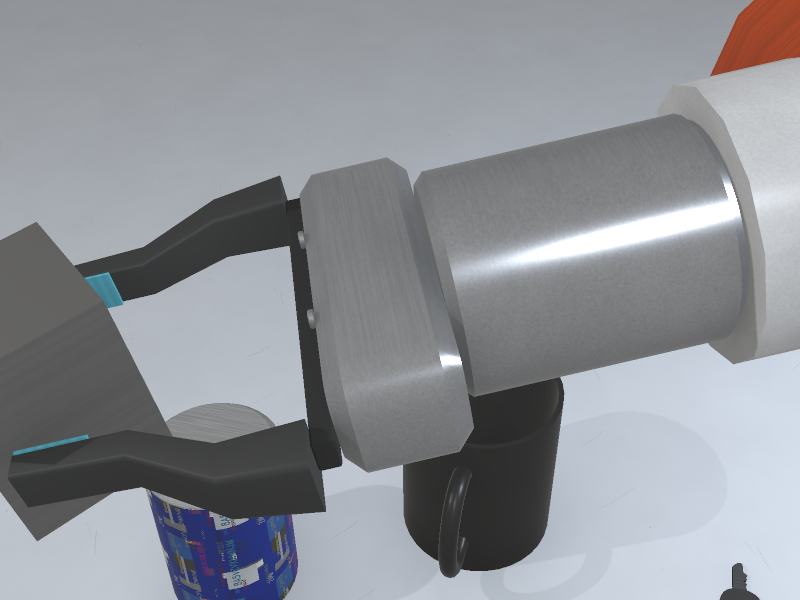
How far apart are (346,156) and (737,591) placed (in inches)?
22.23

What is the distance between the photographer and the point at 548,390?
21.73 inches

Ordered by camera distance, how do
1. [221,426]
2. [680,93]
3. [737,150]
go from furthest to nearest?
[221,426] → [680,93] → [737,150]

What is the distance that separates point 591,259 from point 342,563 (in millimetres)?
387

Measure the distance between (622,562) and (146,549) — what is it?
28.9 centimetres

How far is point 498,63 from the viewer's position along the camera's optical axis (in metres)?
1.108

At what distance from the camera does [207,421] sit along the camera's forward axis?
51.1 cm

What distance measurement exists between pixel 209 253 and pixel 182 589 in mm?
296

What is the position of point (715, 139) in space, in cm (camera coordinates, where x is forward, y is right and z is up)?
(23.9, 8.0, 4.1)

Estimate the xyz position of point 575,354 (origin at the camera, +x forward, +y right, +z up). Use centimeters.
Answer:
(24.3, 4.5, -1.4)

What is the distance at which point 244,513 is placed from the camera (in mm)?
222

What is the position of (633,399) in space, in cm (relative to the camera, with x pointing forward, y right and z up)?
(67.4, 16.6, -7.1)

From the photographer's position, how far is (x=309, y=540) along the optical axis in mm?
582

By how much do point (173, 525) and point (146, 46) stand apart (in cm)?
82.2

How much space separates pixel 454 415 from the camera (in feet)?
0.734

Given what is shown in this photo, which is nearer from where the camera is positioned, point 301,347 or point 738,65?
point 301,347

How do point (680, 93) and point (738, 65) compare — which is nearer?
point (680, 93)

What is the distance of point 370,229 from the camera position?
25.7 cm

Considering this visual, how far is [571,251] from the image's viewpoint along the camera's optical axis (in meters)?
0.231

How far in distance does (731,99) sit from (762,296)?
5.0cm

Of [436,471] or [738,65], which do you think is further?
[436,471]

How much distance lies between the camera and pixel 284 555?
528 millimetres

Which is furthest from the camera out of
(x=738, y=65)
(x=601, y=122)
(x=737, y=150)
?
(x=601, y=122)
